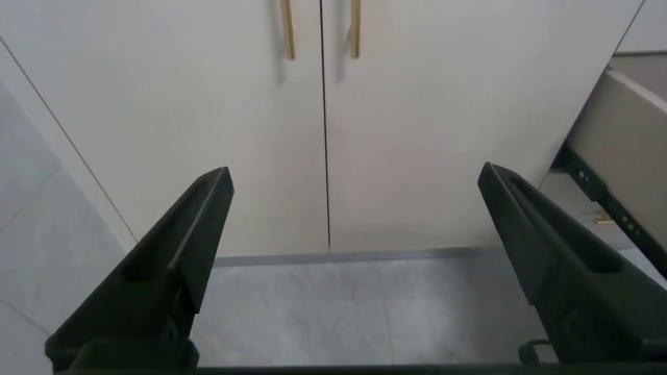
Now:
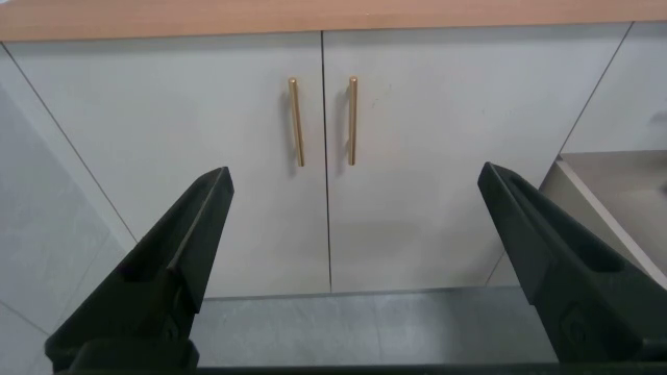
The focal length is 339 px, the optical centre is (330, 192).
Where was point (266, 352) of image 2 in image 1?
[255, 322]
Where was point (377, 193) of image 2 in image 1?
[385, 111]
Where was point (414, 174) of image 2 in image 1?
[430, 84]
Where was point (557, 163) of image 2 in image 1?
[607, 74]
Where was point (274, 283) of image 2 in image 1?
[264, 240]
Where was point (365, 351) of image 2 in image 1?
[369, 321]
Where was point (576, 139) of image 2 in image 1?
[633, 35]
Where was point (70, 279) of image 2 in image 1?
[2, 209]
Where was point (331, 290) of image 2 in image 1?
[331, 250]
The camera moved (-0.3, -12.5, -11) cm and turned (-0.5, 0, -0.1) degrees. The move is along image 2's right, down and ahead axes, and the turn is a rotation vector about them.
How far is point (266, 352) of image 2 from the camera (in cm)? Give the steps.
In image 1: (255, 322)
Lens distortion: small
Without the rotation = (255, 322) rotated by (0.5, 0, 0.1) degrees = (255, 318)
Shift in y = 318 − 352 = -34 px
Pixels from centre = 318 − 192 = 126 px
Depth = (focal length × move down − pixels from centre × move ahead) ÷ shift = (339 × (-12.5) − 126 × (-11)) ÷ (-34) = (-4237.5 − (-1386)) ÷ (-34) = -2851.5 ÷ (-34) = 83.9 cm
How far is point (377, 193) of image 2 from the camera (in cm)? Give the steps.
In image 1: (385, 111)
Lens distortion: small
Without the rotation = (385, 111) rotated by (0.5, 0, 0.1) degrees = (385, 108)
Shift in y = 108 − 193 = -85 px
Pixels from centre = 108 − 192 = -84 px
Depth = (focal length × move down − pixels from centre × move ahead) ÷ shift = (339 × (-12.5) − (-84) × (-11)) ÷ (-85) = (-4237.5 − 924) ÷ (-85) = -5161.5 ÷ (-85) = 60.7 cm
